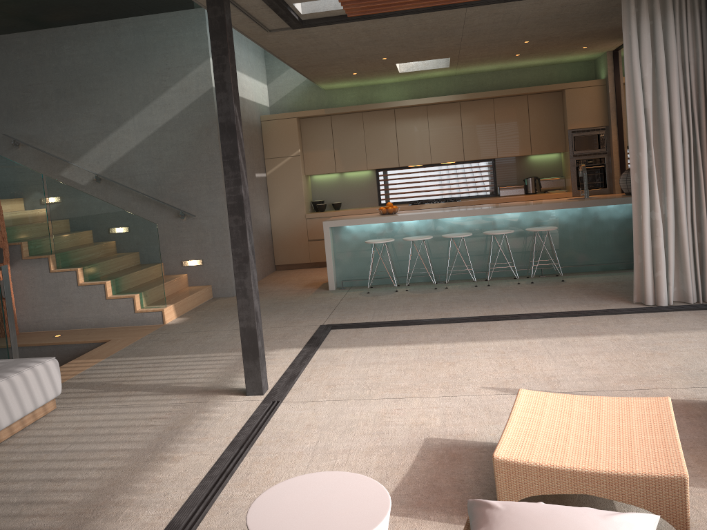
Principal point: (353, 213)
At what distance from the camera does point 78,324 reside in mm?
6903

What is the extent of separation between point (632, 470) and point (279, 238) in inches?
321

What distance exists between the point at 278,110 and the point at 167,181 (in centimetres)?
303

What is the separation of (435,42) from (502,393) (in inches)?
184

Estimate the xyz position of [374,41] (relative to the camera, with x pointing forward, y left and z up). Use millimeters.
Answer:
(6958, -240, 1963)

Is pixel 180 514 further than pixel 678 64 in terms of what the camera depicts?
No

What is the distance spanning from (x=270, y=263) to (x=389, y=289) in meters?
2.91

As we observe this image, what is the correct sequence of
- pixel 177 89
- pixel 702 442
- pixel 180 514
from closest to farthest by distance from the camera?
1. pixel 180 514
2. pixel 702 442
3. pixel 177 89

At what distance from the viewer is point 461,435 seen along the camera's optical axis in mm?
3338

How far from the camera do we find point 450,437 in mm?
3325

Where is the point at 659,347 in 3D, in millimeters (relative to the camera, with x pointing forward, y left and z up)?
(4515, -2266, -990)

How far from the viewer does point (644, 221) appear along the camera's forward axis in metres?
5.62

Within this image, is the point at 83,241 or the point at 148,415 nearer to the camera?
the point at 148,415

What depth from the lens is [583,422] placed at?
2.74 metres

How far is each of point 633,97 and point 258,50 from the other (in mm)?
6394

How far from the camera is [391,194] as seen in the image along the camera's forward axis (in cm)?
1054

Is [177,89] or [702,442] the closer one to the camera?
[702,442]

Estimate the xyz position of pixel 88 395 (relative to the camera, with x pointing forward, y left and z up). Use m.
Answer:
(4.52, 1.97, -1.35)

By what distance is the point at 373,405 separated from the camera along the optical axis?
3.88 meters

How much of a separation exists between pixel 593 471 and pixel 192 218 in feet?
21.7

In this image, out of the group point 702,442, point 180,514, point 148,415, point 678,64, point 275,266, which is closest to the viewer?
point 180,514

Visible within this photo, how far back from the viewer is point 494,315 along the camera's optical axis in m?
5.85

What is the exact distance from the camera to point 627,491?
2.27m
